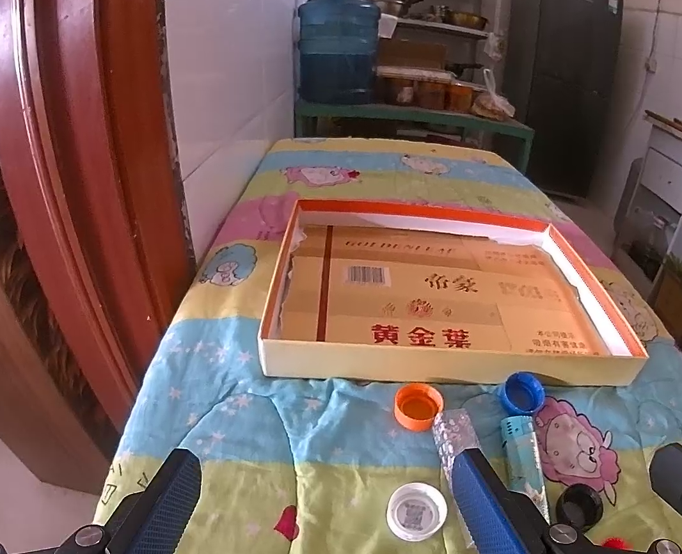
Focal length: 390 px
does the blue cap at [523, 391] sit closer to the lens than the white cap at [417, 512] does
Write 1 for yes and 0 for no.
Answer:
0
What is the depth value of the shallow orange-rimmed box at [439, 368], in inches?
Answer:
~9.7 inches
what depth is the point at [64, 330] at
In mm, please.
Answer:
~348 millimeters
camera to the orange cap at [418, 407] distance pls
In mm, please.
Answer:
~236 millimeters
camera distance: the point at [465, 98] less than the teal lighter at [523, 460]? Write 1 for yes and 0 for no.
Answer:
0
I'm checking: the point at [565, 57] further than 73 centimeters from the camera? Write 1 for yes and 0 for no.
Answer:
1
